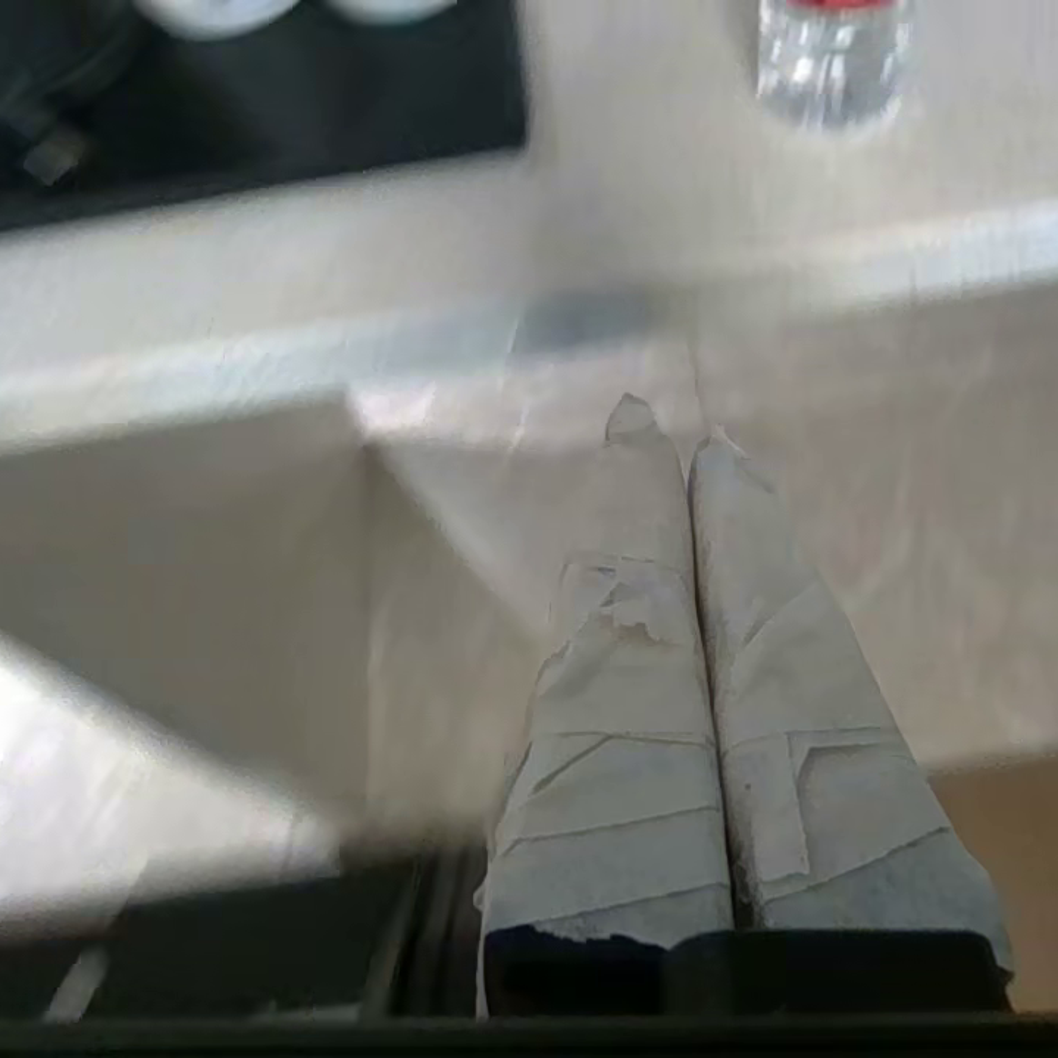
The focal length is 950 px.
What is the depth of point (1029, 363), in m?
1.27
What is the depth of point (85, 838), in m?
1.22
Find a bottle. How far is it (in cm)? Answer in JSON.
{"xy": [832, 68], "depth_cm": 39.7}
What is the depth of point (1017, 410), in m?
1.25
